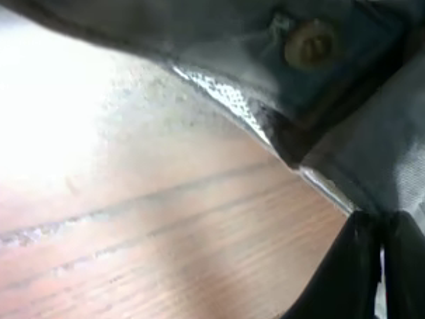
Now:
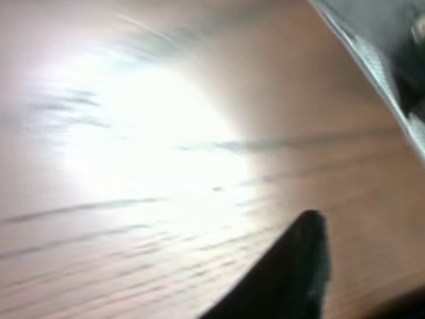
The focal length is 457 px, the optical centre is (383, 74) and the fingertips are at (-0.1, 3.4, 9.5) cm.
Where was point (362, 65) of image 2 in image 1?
[217, 104]
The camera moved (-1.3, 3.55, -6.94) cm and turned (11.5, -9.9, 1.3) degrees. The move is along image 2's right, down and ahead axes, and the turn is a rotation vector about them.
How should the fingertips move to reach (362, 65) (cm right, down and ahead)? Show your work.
In image 1: (217, 104)
Lens distortion: small
Corrected for the turn = (217, 104) rotated by (-11.5, 9.9, -1.3) degrees = (300, 198)
Shift in y = 198 - 65 = 133 px
Pixels from centre = 198 - 74 = 124 px
Depth = (focal length * move down - pixels from centre * move ahead) / shift = (457 * 3.55 - 124 * (-6.94)) / 133 = (1622.35 - (-860.56)) / 133 = 2482.91 / 133 = 18.7 cm
Right of the camera = (x - centre x) * depth / focal length = (362 - 383) * 18.7 / 457 = -0.9 cm
Down from the camera = (y - centre y) * depth / focal length = (65 - 74) * 18.7 / 457 = -0.4 cm
From the fingertips = (right, down, depth) - fingertips = (-0.9, -0.4, 18.7) - (-0.1, 3.4, 9.5) = (-0.8, -3.8, 9.2) cm
Between the fingers? no
